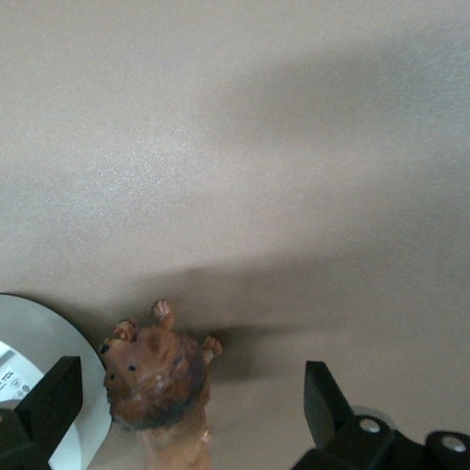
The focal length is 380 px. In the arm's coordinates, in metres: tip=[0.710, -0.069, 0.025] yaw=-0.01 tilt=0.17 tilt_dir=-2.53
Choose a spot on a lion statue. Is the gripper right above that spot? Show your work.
Lion statue: at (158, 381)
Spot straight below the gripper: (193, 382)
Error right in the picture ≈ -0.004 m
Error up in the picture ≈ 0.022 m
Picture right, in the arm's axes = (cos(yaw), sin(yaw)) = (cos(-0.01), sin(-0.01)) = (1.000, -0.010)
Picture up, in the arm's axes = (-sin(yaw), cos(yaw)) = (0.010, 1.000)
Move = error right × picture right + error up × picture up = -0.004 × (1.000, -0.010) + 0.022 × (0.010, 1.000) = (-0.004, 0.022) m
Target = tip + move = (0.710, -0.069) + (-0.004, 0.022) = (0.706, -0.047) m
Length of the move = √((-0.004)² + 0.022²) = 0.022 m
Lined up (within 0.02 m)? 0.022 ≥ 0.02, so no
